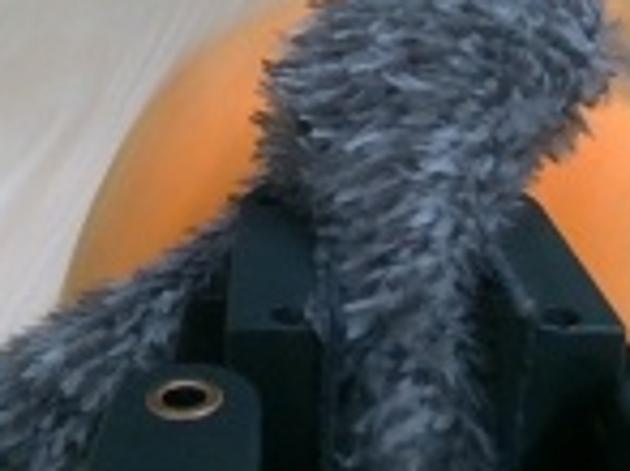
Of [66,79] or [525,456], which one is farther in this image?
[66,79]

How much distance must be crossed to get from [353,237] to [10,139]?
18.9 centimetres

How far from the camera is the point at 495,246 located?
0.297 feet

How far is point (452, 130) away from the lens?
9.6 centimetres

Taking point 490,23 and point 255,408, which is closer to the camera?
point 255,408

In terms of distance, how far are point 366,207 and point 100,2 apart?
0.776 feet

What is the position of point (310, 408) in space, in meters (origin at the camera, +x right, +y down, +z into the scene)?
(0.000, 0.015, 0.081)

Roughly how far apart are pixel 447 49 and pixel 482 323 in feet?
0.116

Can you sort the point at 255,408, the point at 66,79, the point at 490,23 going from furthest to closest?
the point at 66,79 → the point at 490,23 → the point at 255,408

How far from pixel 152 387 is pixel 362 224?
27 millimetres

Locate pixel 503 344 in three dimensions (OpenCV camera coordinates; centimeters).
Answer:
(1.6, 0.9, 8.2)

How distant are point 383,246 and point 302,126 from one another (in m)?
0.020

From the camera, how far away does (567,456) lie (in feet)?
0.261

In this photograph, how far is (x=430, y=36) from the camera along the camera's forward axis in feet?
0.353

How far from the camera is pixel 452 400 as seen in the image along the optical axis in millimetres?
81

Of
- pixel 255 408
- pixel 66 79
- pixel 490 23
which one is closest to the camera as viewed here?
pixel 255 408

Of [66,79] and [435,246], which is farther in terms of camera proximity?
[66,79]

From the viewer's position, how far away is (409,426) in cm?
7.9

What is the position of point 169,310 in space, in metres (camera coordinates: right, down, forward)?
(-0.015, 0.008, 0.097)

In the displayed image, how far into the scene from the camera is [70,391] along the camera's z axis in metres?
0.093

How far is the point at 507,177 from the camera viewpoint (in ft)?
0.316

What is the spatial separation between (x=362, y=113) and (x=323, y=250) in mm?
17

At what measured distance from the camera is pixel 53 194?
0.245 meters
